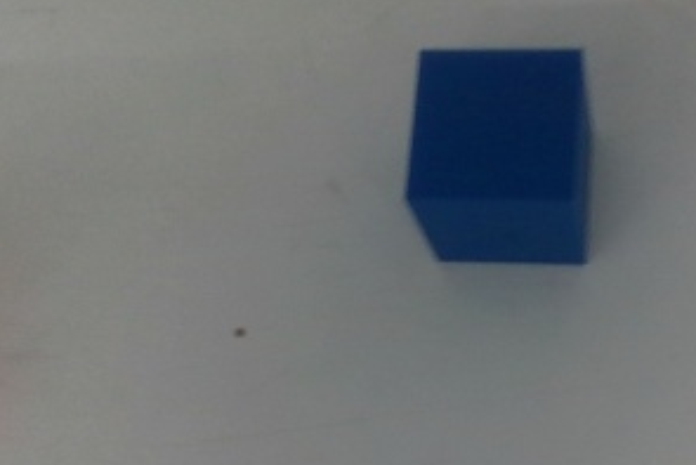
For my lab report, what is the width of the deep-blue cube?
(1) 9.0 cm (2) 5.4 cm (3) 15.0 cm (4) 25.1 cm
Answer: 2
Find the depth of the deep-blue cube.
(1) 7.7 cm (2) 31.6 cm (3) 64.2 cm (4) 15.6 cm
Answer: 2
